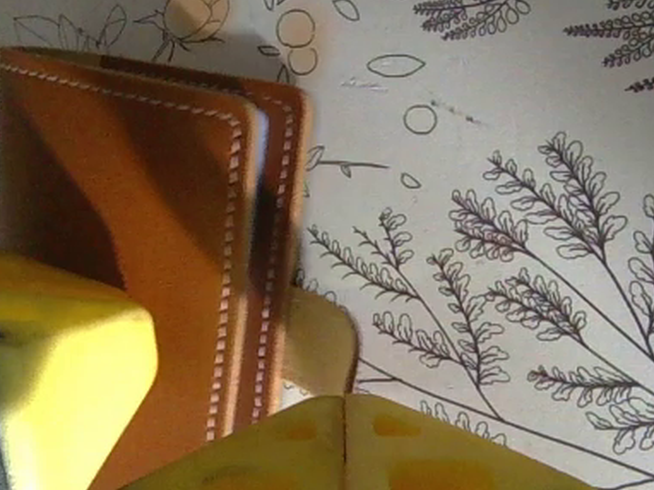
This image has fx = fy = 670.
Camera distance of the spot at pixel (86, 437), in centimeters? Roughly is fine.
11 cm
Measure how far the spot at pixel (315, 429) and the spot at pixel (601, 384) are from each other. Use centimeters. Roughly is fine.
6 cm
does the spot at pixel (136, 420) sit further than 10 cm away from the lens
yes
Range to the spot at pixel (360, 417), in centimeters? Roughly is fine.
8 cm
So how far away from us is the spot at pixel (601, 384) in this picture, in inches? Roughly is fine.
5 in
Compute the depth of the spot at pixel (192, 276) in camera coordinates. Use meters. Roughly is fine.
0.13 m
